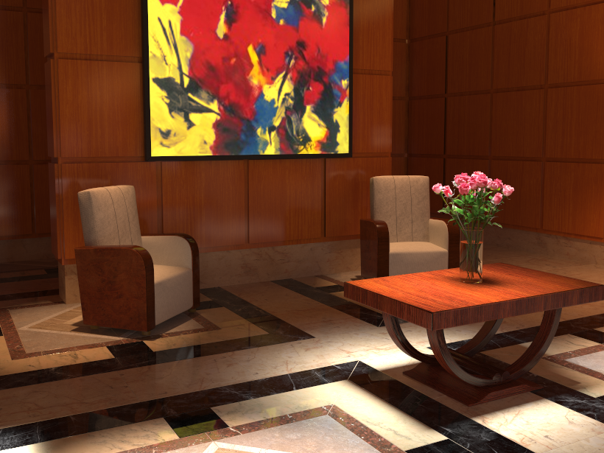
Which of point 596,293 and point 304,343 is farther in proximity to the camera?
point 304,343

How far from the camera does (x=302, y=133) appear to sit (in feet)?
19.4

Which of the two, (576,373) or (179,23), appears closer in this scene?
(576,373)

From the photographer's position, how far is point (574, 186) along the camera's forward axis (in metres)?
6.98

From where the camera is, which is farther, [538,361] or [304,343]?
[304,343]

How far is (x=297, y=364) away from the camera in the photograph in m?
3.82

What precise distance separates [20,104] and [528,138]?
221 inches

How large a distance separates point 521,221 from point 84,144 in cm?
500

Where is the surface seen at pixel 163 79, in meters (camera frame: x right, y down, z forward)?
(-1.12, -1.19, 5.25)

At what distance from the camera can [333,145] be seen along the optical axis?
6102 mm

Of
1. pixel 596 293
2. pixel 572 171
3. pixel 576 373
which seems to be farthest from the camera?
pixel 572 171

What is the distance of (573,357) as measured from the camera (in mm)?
3980

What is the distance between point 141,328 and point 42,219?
3338 mm

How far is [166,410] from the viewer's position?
3174mm

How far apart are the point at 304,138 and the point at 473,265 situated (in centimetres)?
279

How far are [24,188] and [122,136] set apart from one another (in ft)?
7.59

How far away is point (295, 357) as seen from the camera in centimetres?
395

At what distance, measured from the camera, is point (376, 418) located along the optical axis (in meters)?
3.10

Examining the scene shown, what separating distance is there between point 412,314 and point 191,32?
131 inches

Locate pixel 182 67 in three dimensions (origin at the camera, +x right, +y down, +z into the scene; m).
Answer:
(-0.99, -1.31, 5.31)

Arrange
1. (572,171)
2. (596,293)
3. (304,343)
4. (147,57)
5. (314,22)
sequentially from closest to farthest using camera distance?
(596,293) → (304,343) → (147,57) → (314,22) → (572,171)

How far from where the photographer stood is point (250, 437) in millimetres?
2896

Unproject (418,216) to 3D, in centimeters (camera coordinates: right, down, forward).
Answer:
(106, -10, 598)
